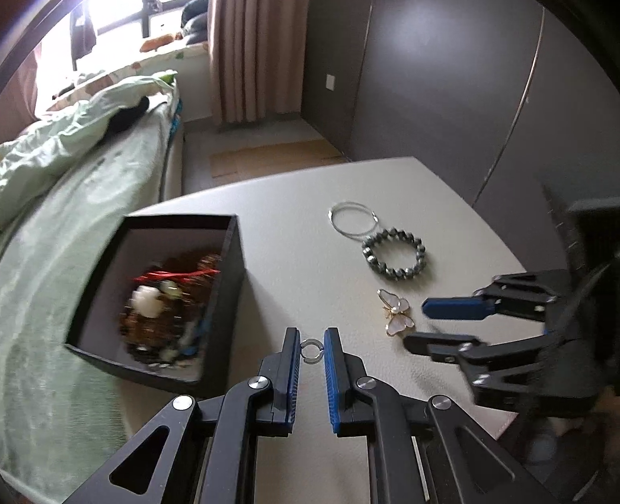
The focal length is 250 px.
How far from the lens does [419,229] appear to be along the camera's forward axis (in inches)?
10.11

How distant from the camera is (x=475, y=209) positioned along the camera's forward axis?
0.603 metres

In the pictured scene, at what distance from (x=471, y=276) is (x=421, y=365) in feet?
0.397

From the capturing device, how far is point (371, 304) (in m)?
0.192

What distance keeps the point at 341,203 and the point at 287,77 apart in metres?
1.495

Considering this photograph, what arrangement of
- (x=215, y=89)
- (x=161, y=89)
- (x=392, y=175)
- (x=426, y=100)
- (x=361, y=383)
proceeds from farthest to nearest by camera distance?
(x=215, y=89), (x=426, y=100), (x=161, y=89), (x=392, y=175), (x=361, y=383)

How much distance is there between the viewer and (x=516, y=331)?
0.175 metres

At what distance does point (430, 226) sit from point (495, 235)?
0.109m

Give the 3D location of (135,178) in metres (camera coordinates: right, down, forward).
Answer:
(-0.293, -0.131, 0.326)

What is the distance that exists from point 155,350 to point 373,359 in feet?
0.499

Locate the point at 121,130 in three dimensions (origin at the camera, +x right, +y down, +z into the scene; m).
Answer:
(-0.505, -0.342, 0.461)

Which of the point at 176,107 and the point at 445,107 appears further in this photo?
the point at 176,107

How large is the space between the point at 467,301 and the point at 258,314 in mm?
160

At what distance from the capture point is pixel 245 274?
0.202 meters

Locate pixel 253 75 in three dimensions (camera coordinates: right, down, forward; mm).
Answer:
(-333, -1073, 1186)

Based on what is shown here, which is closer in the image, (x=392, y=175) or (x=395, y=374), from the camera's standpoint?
(x=395, y=374)

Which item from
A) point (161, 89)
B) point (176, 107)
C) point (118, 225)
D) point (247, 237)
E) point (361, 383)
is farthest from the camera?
point (176, 107)

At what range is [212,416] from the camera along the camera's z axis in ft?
0.188

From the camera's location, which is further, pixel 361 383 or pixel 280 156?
pixel 280 156

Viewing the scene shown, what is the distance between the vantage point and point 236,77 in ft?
3.752

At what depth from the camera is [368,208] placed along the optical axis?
10.68 inches

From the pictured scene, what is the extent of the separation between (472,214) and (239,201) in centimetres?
30.0

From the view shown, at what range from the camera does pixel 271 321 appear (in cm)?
17.7
